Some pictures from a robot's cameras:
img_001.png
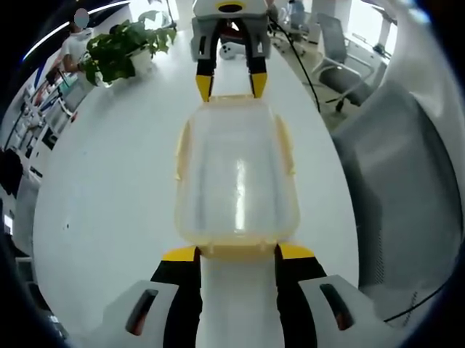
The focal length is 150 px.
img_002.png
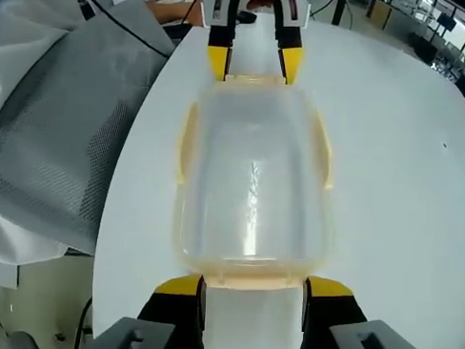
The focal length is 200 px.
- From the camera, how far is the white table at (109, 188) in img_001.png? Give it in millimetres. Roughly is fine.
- About 219 millimeters from the camera.
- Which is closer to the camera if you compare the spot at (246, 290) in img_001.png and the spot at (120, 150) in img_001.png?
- The spot at (246, 290) in img_001.png, it seems.
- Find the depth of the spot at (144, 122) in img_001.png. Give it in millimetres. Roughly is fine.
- Somewhere near 287 millimeters.
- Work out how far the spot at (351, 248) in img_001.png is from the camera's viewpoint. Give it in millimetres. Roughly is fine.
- About 156 millimeters.
